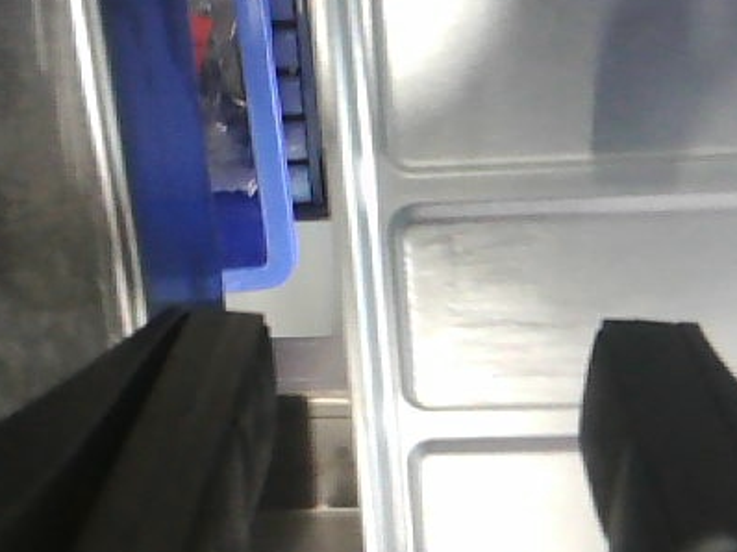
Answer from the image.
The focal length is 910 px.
the spot at (613, 189) to the tray seen at (674, 95) dist (cm)	2
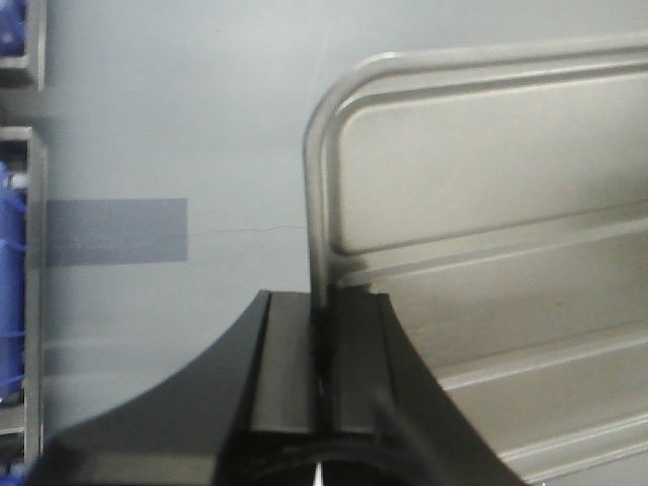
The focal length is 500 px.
the silver tray seen at (487, 182) to the spot at (207, 357) dist (cm)	9
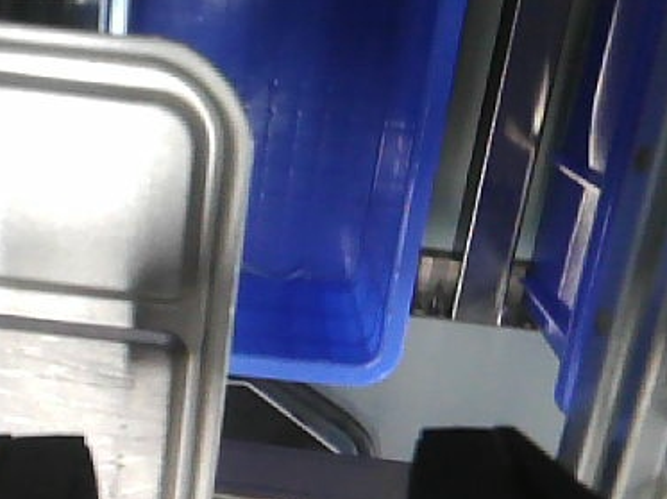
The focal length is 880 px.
the spot at (621, 433) to the spot at (347, 269) dist (cm)	49
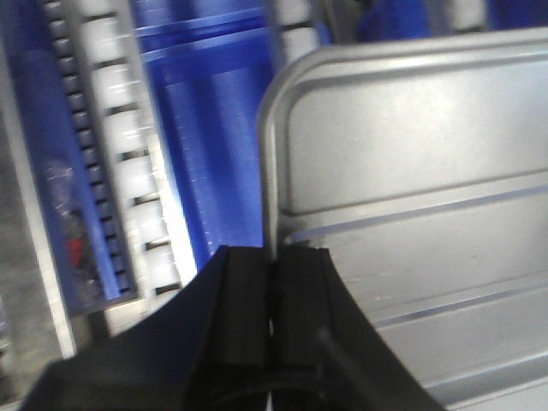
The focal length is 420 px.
the tray seen at (412, 170) to the spot at (115, 98) dist (cm)	23
